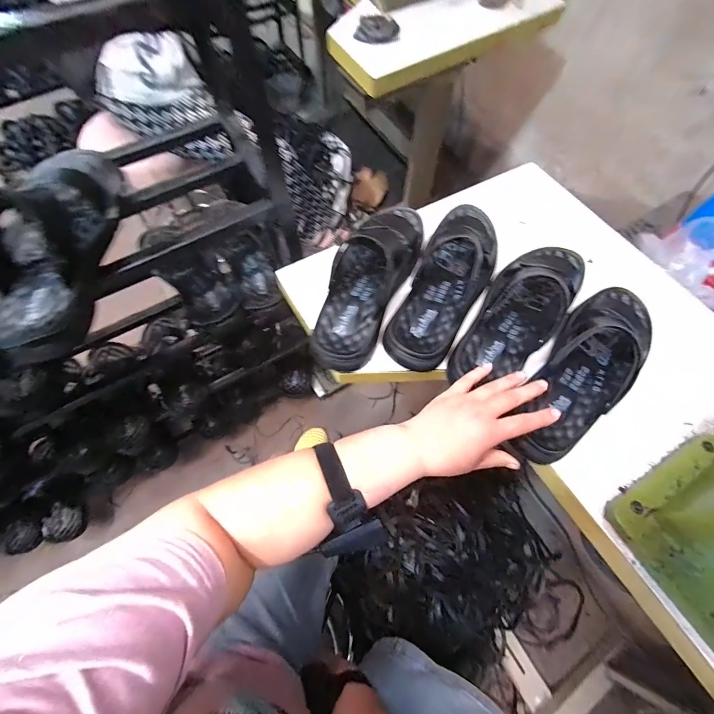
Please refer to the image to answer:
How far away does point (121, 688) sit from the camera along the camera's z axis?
0.561ft

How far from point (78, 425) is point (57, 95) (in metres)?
1.445

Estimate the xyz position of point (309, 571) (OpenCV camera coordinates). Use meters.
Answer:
(-0.085, 0.379, 0.585)

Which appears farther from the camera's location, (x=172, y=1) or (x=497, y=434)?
(x=172, y=1)

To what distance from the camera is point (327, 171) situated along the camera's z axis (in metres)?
1.337

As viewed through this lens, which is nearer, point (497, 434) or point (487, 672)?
point (497, 434)

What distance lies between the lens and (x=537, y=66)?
1.077m

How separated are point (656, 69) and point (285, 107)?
5.145 feet

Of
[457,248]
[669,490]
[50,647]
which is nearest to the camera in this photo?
[50,647]

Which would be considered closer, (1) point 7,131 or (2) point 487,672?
(2) point 487,672

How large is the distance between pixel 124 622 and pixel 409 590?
64.6cm

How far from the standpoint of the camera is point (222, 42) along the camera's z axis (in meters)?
1.469

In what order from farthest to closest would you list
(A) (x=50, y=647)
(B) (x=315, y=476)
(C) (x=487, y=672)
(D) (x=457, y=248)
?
(C) (x=487, y=672)
(D) (x=457, y=248)
(B) (x=315, y=476)
(A) (x=50, y=647)

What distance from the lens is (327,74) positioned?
1550mm

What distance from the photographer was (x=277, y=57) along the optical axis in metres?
1.664

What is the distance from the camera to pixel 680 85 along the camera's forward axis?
0.774 m

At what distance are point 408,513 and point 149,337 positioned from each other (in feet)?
2.539

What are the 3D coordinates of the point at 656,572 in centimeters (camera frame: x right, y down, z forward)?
(31.0, 22.3, 34.3)

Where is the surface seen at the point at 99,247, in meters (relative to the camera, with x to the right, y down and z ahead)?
(-0.330, -0.140, 0.424)

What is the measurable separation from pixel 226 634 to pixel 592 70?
1.437m

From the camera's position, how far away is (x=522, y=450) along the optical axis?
392 millimetres

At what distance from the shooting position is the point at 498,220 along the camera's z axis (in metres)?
0.567

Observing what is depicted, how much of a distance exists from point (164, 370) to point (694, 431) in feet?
3.292
